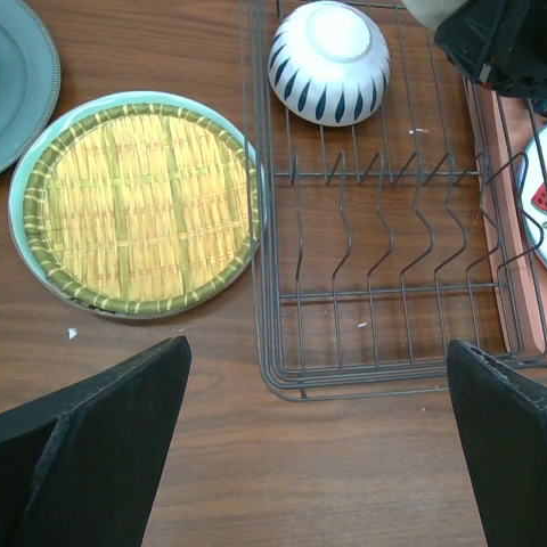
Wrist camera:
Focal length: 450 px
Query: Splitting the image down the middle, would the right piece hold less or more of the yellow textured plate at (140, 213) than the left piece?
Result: less
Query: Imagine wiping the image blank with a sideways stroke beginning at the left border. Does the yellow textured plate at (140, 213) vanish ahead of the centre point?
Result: yes
